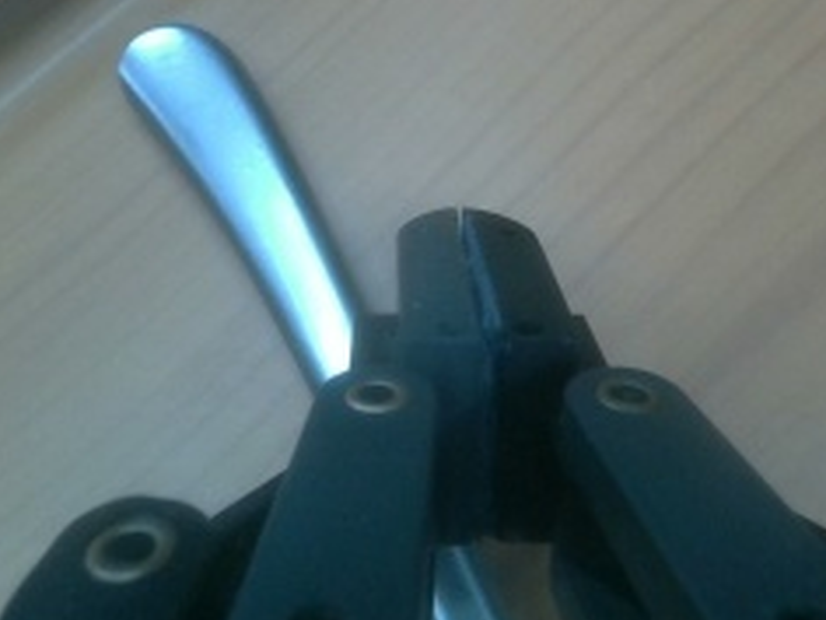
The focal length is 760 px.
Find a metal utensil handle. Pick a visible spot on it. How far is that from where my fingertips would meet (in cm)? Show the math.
Where the fingertips would meet: at (450, 278), depth ≈ 11.4 cm
Metal utensil handle: at (229, 183), depth ≈ 11.9 cm
Forward = object depth - fingertip depth = 11.9 - 11.4 = 0.5 cm
Right of the fingertips ≈ -3.4 cm
Down from the fingertips ≈ -1.4 cm
Distance = √(forward² + right² + down²) = √(0.5² + (-3.4)² + (-1.4)²) = 3.7 cm
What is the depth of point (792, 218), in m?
0.119
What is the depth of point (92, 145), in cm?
12.6
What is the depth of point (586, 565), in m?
0.072
